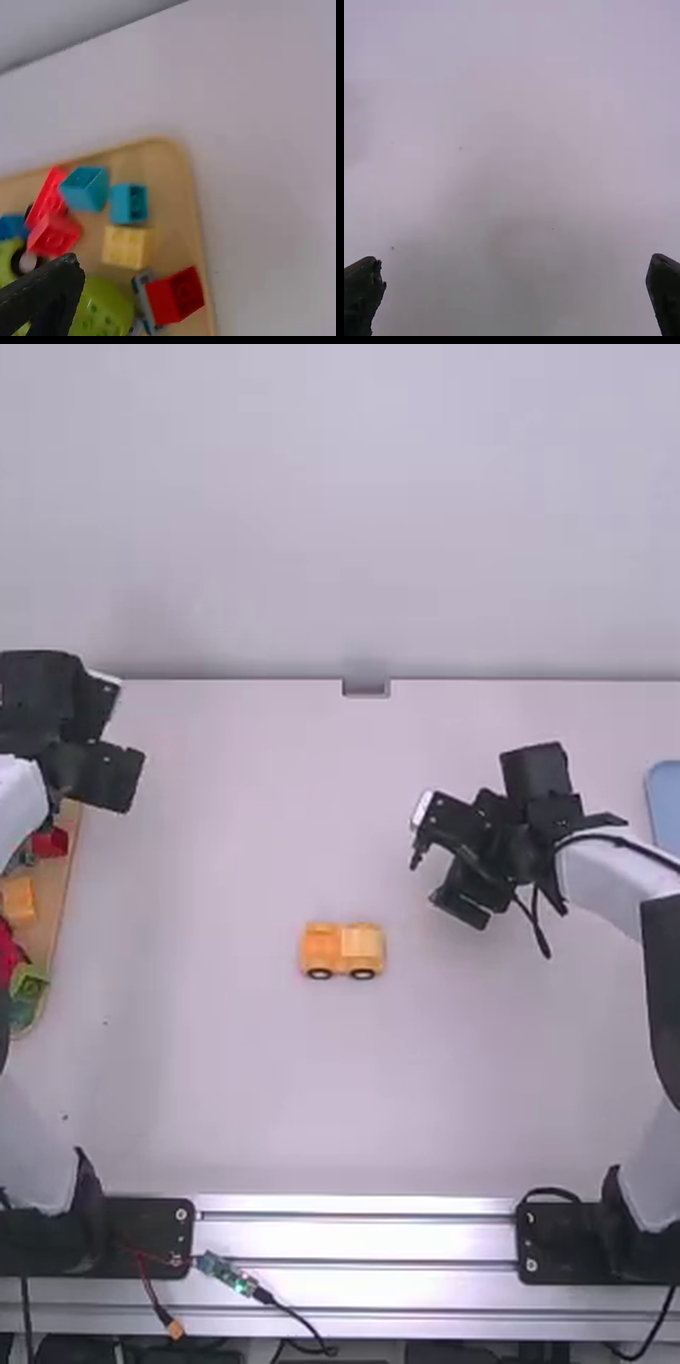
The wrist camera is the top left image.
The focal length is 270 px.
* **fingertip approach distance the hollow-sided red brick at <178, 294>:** 2.8in
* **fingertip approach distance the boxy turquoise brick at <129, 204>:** 4.6in
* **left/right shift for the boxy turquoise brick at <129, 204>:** 2.6in left
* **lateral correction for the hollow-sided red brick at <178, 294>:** left
